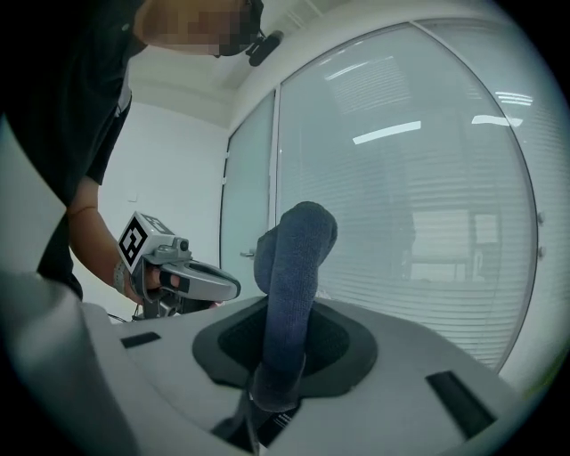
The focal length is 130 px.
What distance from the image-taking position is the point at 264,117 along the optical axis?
0.918m

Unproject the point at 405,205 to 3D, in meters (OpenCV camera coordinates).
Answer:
(0.378, -0.071, 0.341)

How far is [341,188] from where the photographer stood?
0.502 m

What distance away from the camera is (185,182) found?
1.197m

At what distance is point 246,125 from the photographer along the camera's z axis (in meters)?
1.170

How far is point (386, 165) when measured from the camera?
0.379m

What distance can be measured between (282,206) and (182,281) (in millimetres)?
633

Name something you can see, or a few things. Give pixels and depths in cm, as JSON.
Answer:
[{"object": "cloth", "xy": [292, 285], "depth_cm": 7.3}]

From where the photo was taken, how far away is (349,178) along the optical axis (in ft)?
1.568

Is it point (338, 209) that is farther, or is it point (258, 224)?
point (258, 224)

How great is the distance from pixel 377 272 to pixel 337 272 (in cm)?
15.4

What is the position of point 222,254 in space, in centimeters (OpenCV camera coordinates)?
(-70.3, 29.3, 137.8)

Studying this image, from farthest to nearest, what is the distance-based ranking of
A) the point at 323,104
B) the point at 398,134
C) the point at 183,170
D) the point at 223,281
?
the point at 183,170 → the point at 323,104 → the point at 398,134 → the point at 223,281

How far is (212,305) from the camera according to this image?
0.565 ft

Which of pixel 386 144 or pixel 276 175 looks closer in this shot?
pixel 386 144

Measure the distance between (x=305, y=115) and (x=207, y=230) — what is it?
1400mm

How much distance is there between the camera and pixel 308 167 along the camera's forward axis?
0.616 m

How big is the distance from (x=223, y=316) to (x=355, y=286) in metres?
0.509
